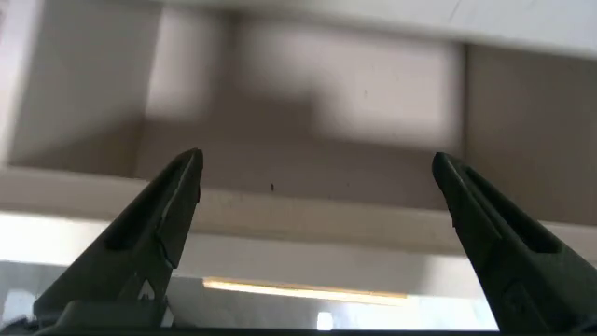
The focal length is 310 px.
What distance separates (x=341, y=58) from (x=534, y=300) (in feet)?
0.906

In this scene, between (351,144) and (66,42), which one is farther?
(351,144)

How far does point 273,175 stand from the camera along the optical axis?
296 millimetres

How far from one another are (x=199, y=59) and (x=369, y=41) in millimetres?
173

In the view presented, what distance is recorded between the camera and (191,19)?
0.304 metres

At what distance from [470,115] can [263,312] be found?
0.903 ft

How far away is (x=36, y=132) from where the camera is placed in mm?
172

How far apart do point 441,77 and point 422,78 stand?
0.067ft

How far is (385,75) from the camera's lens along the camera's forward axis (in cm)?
31.0

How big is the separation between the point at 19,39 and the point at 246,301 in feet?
0.804

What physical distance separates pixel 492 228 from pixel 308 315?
229 mm

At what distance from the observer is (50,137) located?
18.2 cm

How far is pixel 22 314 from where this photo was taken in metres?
0.311

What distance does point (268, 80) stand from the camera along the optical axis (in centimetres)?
30.6

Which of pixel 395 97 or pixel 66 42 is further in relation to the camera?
pixel 395 97

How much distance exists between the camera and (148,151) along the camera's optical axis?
293 mm

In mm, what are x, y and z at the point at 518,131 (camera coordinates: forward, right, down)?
(245, 179, -29)

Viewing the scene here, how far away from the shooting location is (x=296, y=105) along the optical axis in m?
0.304

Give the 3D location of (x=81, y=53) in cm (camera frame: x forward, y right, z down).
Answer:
(20.0, -14.1, -7.5)

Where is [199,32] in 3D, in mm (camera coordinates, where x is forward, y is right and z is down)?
(304, -97, -135)

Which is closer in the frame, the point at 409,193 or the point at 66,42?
the point at 66,42
